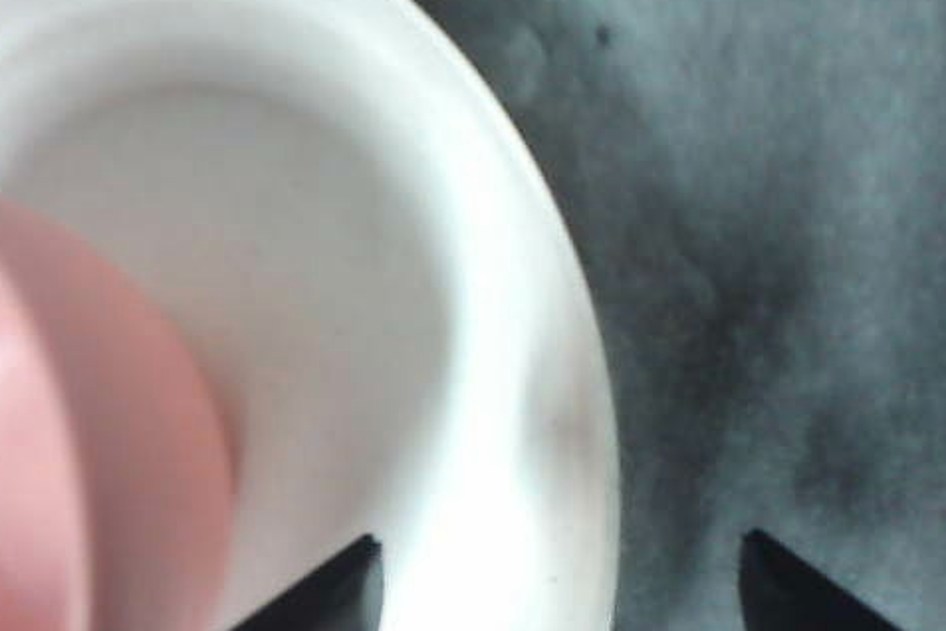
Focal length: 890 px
Depth estimate for the bowl seen at (26, 532), please. Answer: Estimated at 18.4cm.
Relative to my fingertips, how far to the side is the bowl seen at (26, 532)? Answer: Should be 10.9cm to the left.
